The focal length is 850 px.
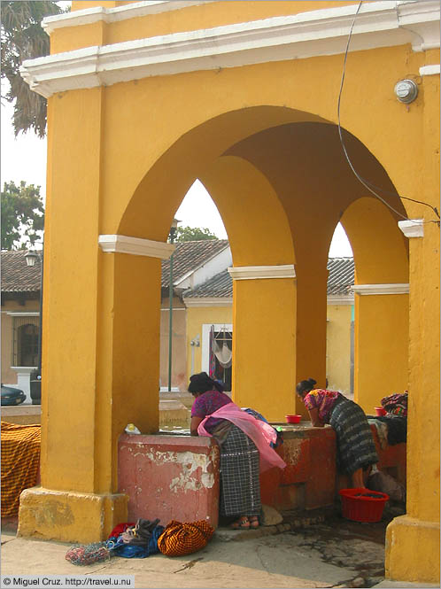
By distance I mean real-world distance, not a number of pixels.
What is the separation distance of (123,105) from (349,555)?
4.13 metres

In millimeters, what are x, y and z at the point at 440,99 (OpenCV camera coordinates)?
(1520, -1346, 5883)

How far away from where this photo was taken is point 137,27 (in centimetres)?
727

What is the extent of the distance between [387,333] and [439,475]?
6.02 m

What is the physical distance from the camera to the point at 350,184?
407 inches

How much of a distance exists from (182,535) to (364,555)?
4.65 ft

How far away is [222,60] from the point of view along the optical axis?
22.3 feet

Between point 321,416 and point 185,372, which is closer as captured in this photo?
point 321,416

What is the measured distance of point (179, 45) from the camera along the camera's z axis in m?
6.86

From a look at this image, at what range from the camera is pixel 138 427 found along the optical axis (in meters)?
7.43

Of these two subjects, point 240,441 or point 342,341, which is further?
point 342,341

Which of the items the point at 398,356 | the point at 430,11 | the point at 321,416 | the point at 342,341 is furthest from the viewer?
the point at 342,341

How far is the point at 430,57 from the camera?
594 cm

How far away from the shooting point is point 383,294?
38.6ft

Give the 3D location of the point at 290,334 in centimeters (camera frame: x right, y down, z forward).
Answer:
(77, 44, 941)

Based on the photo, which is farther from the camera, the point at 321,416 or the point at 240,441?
the point at 321,416

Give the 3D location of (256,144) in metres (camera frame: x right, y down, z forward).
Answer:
(0.38, -1.60, 9.10)

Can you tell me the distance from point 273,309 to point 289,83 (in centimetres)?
346

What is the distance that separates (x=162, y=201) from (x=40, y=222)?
3287 cm

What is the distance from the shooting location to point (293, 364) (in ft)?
30.7

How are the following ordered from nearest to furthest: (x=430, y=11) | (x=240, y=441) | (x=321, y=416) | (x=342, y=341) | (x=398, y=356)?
(x=430, y=11) < (x=240, y=441) < (x=321, y=416) < (x=398, y=356) < (x=342, y=341)

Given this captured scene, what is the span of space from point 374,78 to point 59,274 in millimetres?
3162

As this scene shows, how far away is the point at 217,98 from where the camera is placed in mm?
6863
